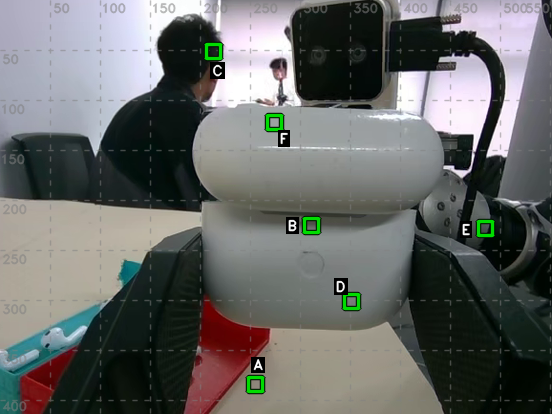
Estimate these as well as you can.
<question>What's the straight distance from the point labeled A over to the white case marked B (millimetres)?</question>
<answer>244</answer>
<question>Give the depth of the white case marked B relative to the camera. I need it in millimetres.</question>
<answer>85</answer>
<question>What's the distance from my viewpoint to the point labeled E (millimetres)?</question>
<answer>251</answer>
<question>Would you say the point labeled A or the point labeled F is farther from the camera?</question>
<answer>point labeled A</answer>
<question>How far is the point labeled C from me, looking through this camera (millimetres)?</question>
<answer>1094</answer>
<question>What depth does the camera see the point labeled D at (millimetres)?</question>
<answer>85</answer>
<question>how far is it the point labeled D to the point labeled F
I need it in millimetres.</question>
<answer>43</answer>
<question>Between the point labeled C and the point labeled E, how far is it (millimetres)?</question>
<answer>1014</answer>
